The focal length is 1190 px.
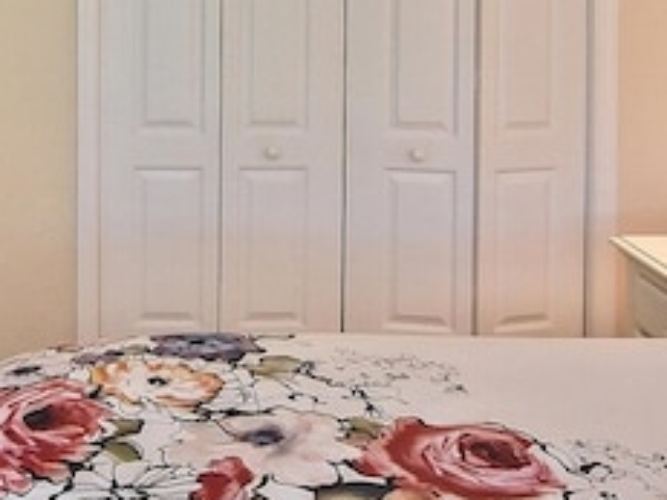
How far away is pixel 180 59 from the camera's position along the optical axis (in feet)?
11.9

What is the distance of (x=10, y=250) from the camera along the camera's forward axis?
146 inches

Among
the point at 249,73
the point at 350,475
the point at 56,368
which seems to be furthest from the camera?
the point at 249,73

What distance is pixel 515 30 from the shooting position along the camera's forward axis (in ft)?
12.1

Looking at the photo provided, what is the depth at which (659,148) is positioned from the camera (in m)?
3.82

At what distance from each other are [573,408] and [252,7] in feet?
7.01

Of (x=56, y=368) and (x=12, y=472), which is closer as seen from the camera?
(x=12, y=472)

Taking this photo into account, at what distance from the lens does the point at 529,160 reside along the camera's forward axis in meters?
3.77

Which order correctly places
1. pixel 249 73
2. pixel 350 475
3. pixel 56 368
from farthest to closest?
pixel 249 73
pixel 56 368
pixel 350 475

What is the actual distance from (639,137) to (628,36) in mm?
318

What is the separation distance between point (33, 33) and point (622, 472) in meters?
2.58

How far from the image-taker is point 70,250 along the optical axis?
3.71m

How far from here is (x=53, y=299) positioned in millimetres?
3743

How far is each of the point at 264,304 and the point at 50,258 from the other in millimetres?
693

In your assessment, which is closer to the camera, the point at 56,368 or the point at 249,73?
the point at 56,368

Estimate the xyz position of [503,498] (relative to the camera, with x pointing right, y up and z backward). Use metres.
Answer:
(0.20, -0.29, -1.45)

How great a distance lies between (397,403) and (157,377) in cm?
36

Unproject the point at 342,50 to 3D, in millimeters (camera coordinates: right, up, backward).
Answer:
(25, 619, -3660)

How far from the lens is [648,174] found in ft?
12.6

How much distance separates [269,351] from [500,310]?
1.91 m

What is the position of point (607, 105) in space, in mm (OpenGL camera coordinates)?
(844, 454, -3758)

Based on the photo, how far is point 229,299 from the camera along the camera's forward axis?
3.77 metres
